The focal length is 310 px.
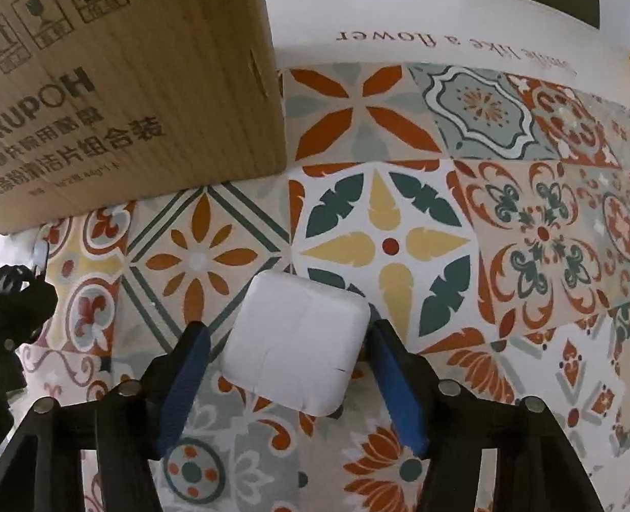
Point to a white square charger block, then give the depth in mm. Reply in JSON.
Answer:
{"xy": [298, 347], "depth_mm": 98}

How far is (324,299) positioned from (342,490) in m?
0.08

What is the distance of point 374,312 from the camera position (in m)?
0.13

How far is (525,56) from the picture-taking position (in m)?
0.21

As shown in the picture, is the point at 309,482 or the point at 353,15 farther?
the point at 353,15

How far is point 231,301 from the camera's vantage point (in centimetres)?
13.4

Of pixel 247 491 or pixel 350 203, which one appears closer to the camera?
pixel 247 491

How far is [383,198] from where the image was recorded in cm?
15.1

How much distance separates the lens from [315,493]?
0.10 m

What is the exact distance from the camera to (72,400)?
4.50 inches

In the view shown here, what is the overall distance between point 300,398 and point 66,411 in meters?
0.07

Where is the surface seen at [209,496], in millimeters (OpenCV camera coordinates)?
(-42, 104, 99)

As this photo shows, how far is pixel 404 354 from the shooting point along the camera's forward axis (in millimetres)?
93

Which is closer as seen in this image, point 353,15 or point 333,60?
point 333,60

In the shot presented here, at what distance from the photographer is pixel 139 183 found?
0.14 metres

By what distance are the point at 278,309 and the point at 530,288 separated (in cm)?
12.2

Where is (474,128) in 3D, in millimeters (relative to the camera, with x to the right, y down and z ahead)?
(103, -79, 169)

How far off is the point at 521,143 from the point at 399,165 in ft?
0.31

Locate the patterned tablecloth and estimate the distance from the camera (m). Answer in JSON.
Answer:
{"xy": [538, 222], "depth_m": 0.142}
